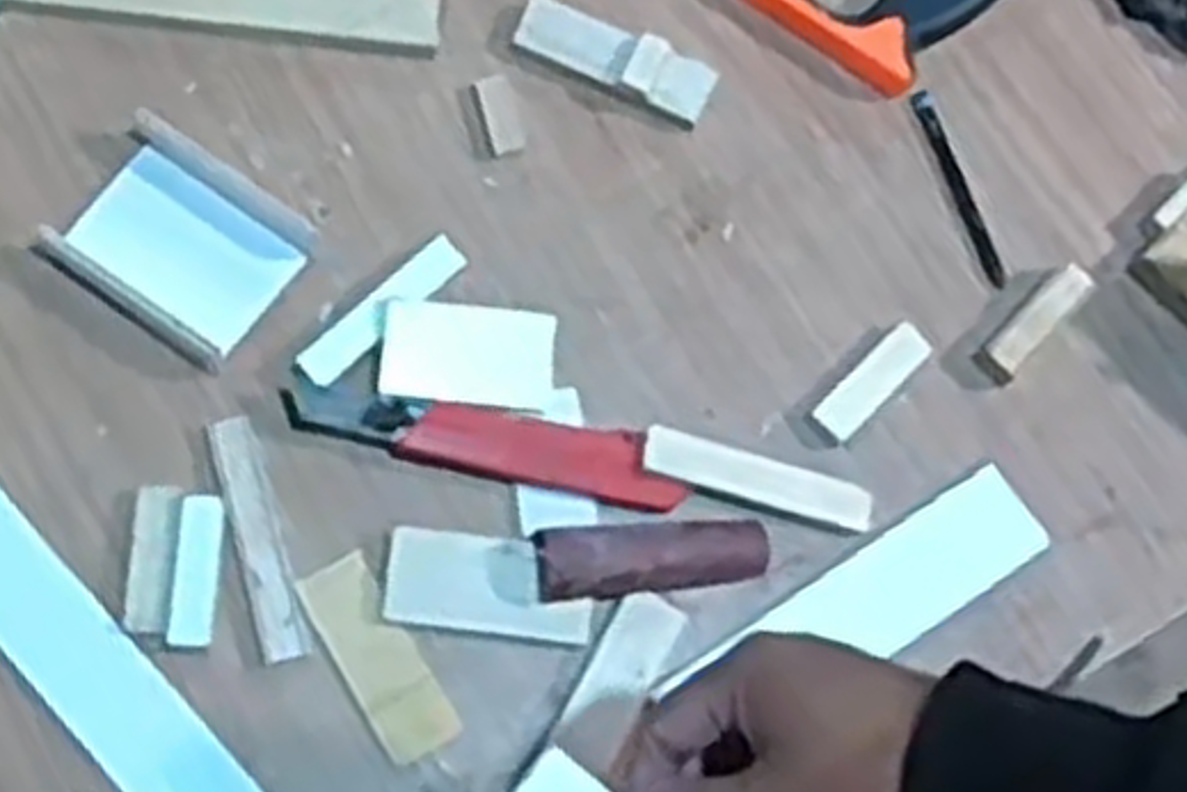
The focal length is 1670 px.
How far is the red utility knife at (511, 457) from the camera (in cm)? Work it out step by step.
Opposite edges: (289, 415), (678, 481)
Real size parallel to the image plane: about 17.2 cm
Size in pixels = sqrt((678 - 289)^2 + (481 - 415)^2) = 395 px
Distance = focal length * real size / size in pixels = 1670 * 17.2 / 395 = 72.7 cm
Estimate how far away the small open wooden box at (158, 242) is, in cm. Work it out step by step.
Opposite edges: (102, 187), (273, 307)
Real size parallel to the image plane: about 9.4 cm
Size in pixels = sqrt((273 - 102)^2 + (307 - 187)^2) = 209 px
Distance = focal length * real size / size in pixels = 1670 * 9.4 / 209 = 75.1 cm
